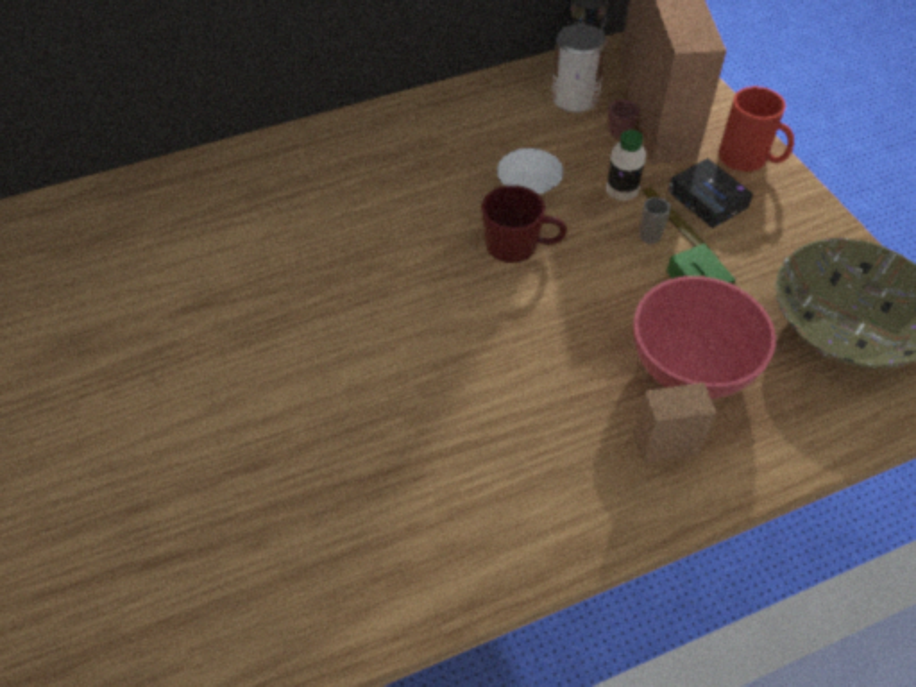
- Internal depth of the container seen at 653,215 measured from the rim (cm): 4.9 centimeters
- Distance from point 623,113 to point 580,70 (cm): 9.3 centimeters
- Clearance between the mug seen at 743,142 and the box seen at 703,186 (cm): 3.7 centimeters
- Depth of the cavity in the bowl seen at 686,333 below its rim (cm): 6.3 centimeters
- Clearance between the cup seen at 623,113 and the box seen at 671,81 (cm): 0.8 centimeters
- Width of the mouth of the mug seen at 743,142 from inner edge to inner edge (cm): 6.3 centimeters
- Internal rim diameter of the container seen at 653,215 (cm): 2.9 centimeters
